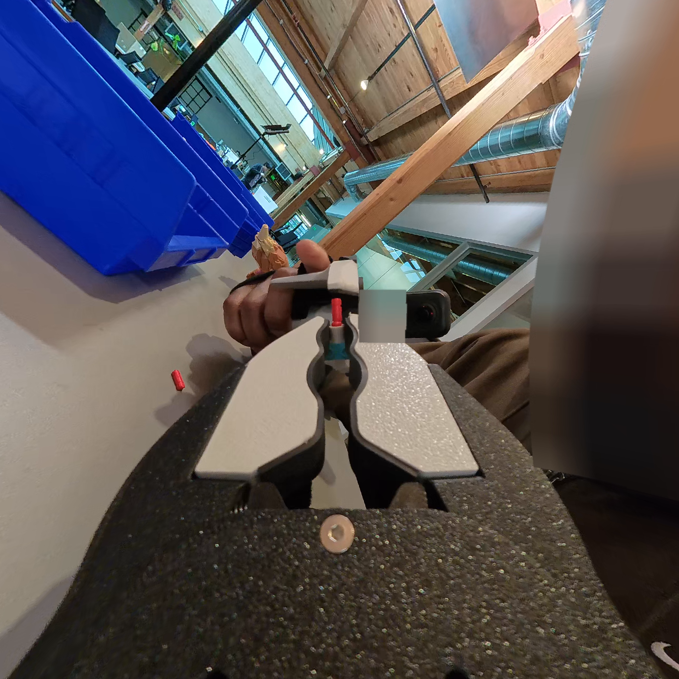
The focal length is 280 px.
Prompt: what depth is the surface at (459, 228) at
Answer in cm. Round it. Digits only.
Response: 348

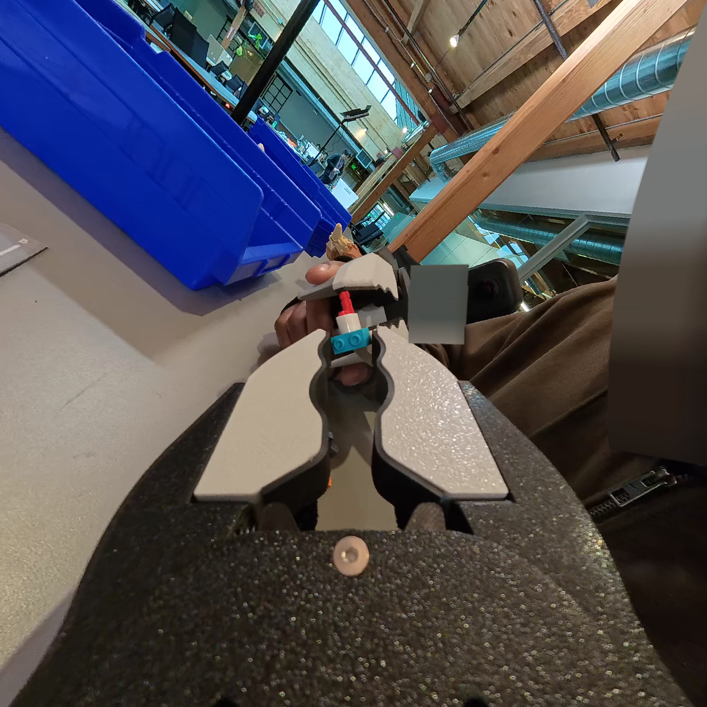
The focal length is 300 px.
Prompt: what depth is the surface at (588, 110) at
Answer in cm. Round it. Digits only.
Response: 216

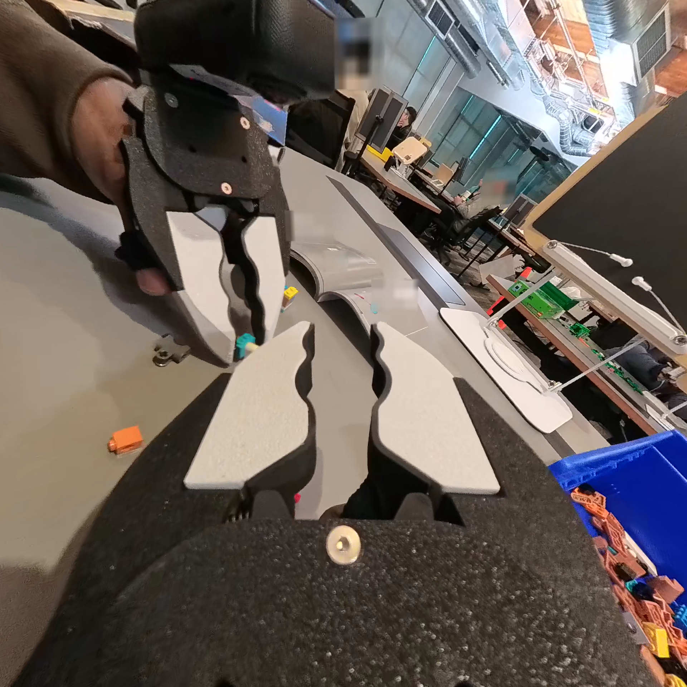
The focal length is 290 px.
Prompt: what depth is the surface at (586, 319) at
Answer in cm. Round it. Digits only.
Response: 330

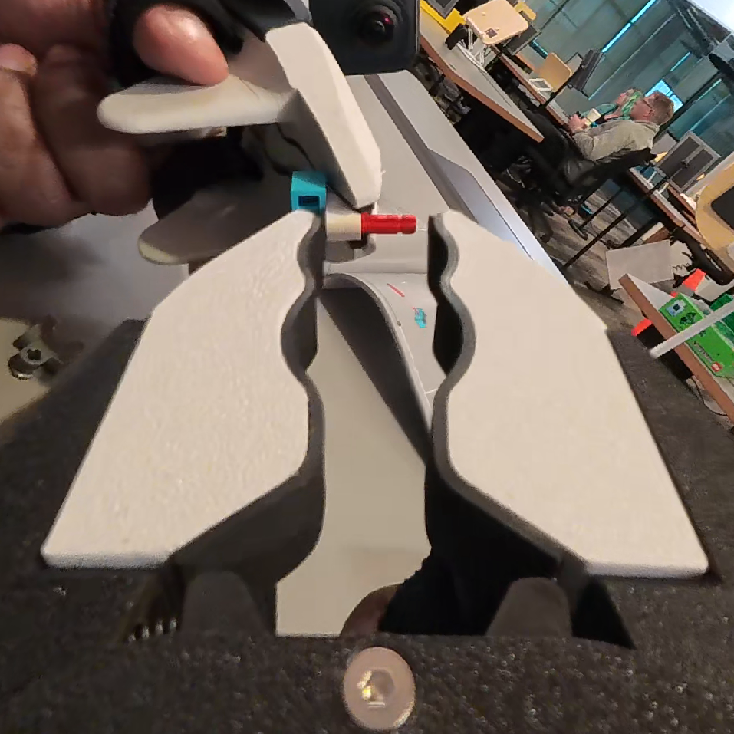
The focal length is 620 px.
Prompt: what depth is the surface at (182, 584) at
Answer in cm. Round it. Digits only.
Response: 7

